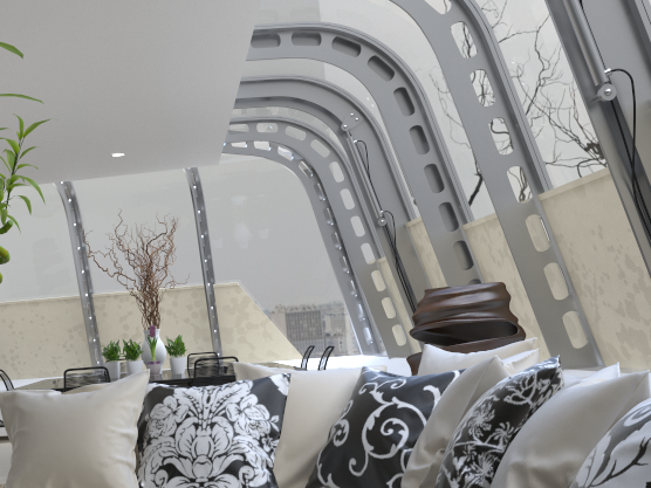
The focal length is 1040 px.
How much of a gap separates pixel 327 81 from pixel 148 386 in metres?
5.52

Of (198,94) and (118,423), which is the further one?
(198,94)

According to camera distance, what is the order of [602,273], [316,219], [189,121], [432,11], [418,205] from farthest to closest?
[316,219] → [189,121] → [418,205] → [432,11] → [602,273]

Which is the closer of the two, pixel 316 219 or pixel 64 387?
pixel 64 387

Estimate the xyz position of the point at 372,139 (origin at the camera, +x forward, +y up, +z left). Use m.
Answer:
(9.10, 0.89, -0.40)

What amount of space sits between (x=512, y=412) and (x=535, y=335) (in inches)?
174

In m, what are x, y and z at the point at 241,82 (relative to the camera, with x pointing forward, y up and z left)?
(8.98, 1.38, 0.72)

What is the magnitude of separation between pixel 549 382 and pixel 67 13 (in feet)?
13.2

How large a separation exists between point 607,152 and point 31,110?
15.6ft

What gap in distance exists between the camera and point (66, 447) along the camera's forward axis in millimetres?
3489

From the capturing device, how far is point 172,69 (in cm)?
707

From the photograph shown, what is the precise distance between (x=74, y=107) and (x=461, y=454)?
5863 millimetres

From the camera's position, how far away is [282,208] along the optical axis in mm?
12335

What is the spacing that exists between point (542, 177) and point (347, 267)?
6387 mm

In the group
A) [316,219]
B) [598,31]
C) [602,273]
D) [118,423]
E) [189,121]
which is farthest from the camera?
[316,219]

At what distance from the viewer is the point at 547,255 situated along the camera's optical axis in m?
6.10

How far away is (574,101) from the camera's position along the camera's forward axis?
540cm

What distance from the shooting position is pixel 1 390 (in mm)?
12483

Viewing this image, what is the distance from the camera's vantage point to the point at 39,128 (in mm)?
8454

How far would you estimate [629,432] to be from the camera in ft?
6.22

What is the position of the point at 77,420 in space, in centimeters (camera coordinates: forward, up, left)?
(355, -62, 87)

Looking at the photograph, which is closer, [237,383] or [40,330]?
[237,383]

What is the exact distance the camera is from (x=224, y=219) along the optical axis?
40.7 feet
